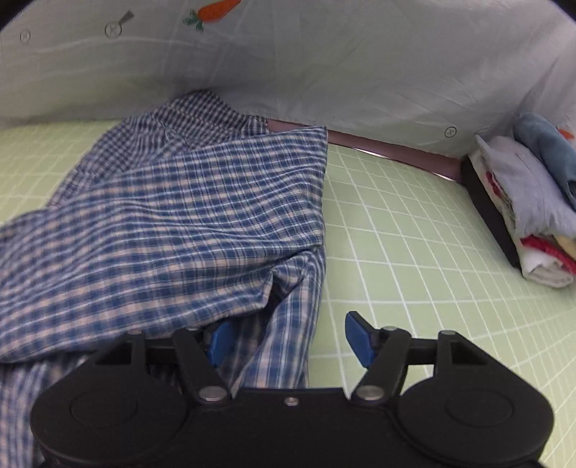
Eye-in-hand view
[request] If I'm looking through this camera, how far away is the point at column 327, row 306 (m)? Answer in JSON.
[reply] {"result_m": 0.246}
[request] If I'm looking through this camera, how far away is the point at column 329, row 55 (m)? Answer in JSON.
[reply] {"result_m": 0.290}
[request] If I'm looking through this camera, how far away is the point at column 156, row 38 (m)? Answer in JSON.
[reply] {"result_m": 0.230}
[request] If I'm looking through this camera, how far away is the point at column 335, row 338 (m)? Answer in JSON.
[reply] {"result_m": 0.224}
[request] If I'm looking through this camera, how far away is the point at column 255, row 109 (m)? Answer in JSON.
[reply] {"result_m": 0.366}
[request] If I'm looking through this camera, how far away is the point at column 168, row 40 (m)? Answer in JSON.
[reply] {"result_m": 0.238}
